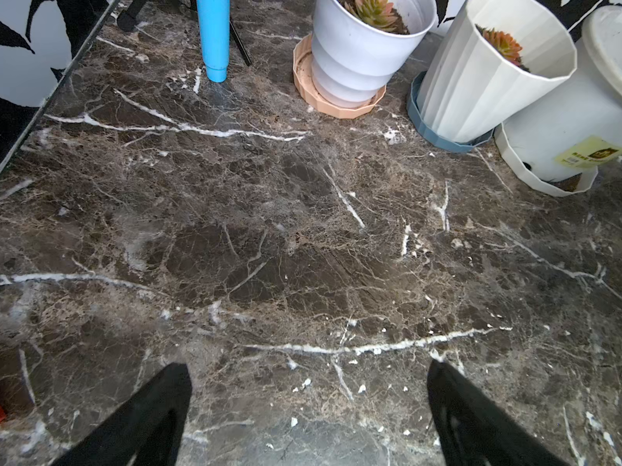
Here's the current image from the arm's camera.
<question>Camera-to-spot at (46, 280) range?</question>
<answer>Roughly 0.227 m.</answer>
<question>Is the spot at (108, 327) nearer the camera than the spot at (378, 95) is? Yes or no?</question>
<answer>Yes.</answer>
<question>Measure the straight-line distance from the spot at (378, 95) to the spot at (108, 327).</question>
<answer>Roughly 0.392 m.</answer>
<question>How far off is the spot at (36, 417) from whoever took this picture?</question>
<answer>Roughly 0.200 m.</answer>
